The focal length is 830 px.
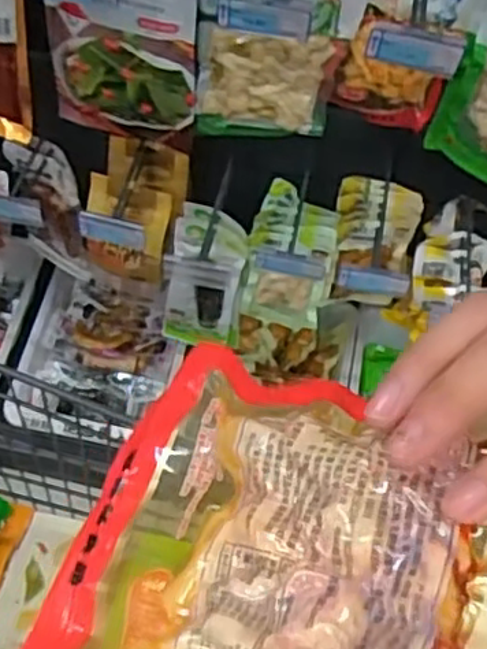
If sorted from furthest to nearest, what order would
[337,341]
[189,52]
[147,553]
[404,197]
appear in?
[337,341] > [404,197] > [189,52] > [147,553]

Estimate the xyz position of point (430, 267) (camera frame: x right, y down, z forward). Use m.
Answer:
(0.248, -0.075, 1.121)

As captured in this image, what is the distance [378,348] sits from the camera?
5.007ft

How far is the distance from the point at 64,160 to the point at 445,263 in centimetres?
53.5

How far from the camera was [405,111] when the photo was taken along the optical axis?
104.2 centimetres

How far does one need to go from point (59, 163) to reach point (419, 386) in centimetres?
97.2

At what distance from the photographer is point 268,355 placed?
145.5 cm

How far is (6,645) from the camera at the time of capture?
2.840ft

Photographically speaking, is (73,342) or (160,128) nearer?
(160,128)

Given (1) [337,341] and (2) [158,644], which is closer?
(2) [158,644]

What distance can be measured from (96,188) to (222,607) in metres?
0.963

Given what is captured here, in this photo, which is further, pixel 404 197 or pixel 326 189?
pixel 326 189

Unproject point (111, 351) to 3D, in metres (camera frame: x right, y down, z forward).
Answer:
(-0.228, 0.046, 1.430)

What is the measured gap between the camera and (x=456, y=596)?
0.232 m

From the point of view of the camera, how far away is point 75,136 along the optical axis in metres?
1.196

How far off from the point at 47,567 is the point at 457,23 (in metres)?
0.755

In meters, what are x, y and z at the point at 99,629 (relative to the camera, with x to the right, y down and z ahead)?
(-0.049, 0.103, 0.276)

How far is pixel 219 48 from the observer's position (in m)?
0.965

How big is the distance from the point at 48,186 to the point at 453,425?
102.4 cm

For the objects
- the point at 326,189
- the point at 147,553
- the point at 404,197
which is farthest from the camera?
the point at 326,189

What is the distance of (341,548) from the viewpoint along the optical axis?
0.250 metres

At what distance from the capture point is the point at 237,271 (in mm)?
1130

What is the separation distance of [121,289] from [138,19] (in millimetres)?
429
